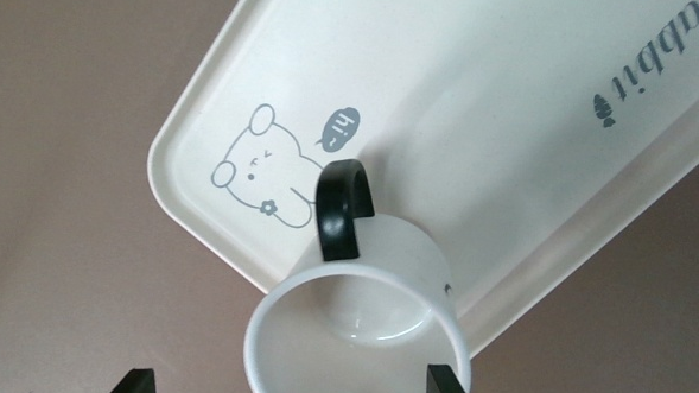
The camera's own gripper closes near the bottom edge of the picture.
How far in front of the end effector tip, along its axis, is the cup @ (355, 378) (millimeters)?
73 millimeters

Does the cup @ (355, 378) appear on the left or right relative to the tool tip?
right

